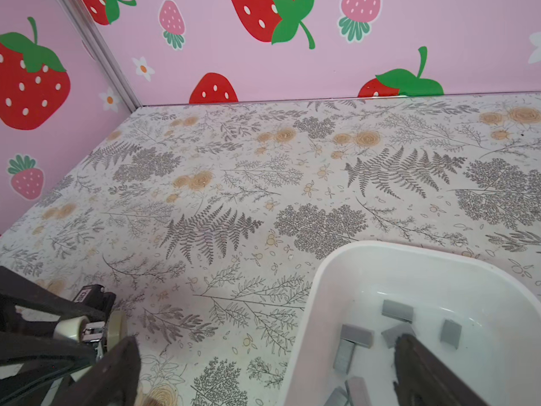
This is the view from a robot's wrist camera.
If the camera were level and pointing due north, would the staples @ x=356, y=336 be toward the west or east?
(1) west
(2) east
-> 2
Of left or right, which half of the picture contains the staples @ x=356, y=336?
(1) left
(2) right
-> 2
